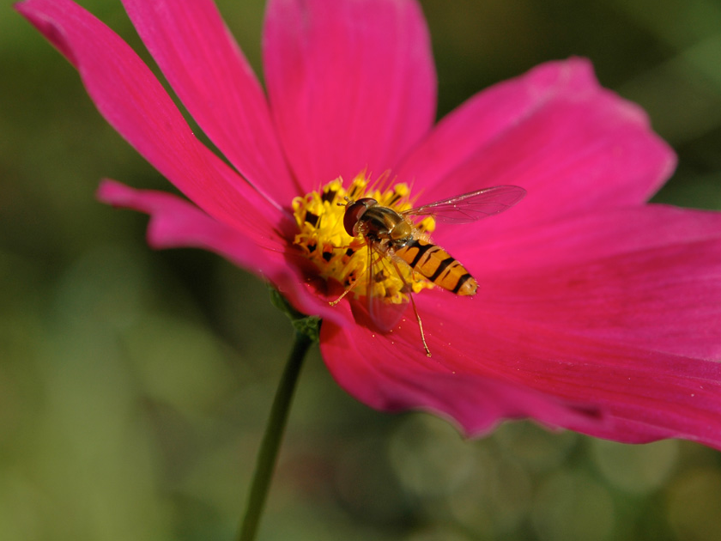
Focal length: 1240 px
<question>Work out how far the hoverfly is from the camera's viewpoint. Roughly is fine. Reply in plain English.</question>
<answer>The photo places the hoverfly at a depth of 9 centimetres.</answer>
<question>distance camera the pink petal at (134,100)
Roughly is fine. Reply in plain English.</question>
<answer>The estimated depth of the pink petal at (134,100) from the camera is 8 centimetres.</answer>
